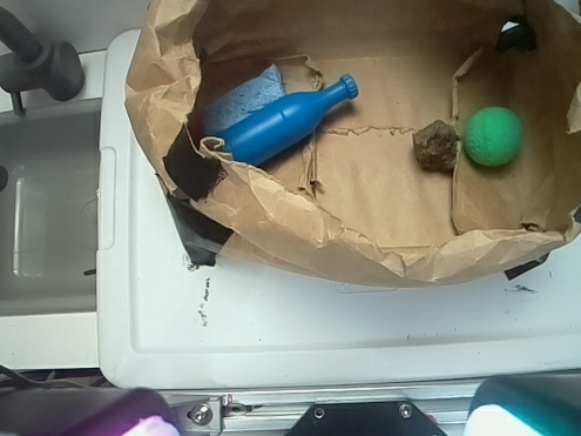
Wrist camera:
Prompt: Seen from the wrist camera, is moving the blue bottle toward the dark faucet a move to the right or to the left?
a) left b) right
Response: a

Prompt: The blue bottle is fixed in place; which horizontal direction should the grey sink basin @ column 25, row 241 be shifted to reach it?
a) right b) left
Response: a

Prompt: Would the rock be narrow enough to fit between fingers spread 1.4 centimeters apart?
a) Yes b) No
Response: b

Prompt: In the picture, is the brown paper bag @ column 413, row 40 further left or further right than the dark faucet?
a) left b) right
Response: b

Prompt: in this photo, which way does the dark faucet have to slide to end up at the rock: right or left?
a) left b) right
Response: b

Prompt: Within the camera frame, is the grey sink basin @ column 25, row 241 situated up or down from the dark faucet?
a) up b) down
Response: b

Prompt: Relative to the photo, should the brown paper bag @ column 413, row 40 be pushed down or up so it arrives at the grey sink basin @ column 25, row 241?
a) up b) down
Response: b

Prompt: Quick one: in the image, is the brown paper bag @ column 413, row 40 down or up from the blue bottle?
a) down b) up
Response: b

